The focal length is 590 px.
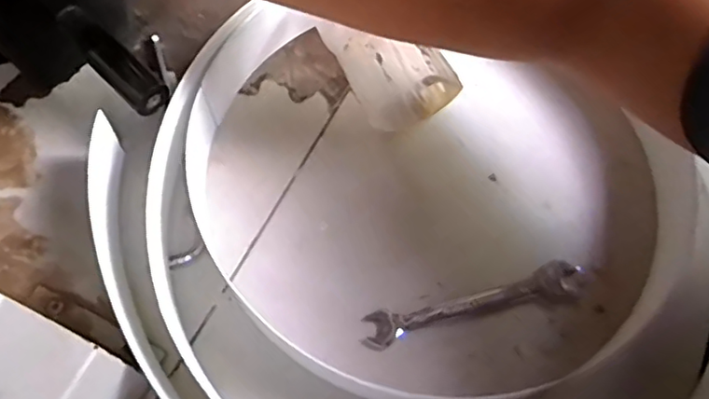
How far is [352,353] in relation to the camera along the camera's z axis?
340mm

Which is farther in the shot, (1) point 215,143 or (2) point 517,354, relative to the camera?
(1) point 215,143

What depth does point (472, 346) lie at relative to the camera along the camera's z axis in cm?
34.4

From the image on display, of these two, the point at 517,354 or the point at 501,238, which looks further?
the point at 501,238

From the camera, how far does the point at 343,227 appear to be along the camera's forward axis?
37.8 centimetres

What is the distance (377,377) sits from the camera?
334mm

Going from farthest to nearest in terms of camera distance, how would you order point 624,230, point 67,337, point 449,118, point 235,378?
point 449,118
point 624,230
point 235,378
point 67,337

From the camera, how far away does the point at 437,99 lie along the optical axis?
412 millimetres

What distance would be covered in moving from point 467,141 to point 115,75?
9.13 inches

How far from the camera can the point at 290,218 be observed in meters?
0.379

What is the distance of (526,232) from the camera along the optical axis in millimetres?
379

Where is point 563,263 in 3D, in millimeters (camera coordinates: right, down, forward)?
(129, 39, 364)

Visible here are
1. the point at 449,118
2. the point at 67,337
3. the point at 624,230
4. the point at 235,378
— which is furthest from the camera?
the point at 449,118

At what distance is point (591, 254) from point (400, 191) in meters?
0.126

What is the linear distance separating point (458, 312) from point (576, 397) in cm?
7.9

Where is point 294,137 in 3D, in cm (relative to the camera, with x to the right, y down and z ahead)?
(-4.1, -4.2, 40.4)

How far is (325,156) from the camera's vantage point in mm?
404

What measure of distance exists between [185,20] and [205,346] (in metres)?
0.249

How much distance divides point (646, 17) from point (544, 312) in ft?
0.567

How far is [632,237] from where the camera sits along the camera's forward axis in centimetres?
37.1

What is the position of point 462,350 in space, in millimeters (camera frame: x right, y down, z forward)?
(62, 88, 343)

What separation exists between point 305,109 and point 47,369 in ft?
0.760

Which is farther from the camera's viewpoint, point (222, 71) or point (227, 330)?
point (222, 71)
